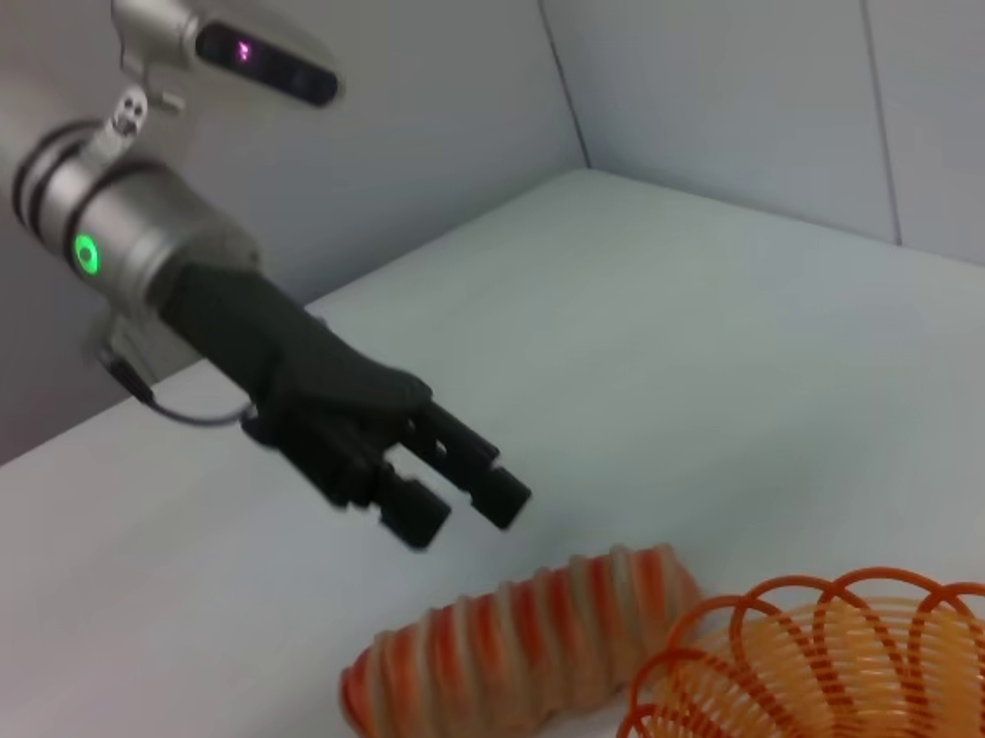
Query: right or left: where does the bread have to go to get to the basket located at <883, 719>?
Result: right
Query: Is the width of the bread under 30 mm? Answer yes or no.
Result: no
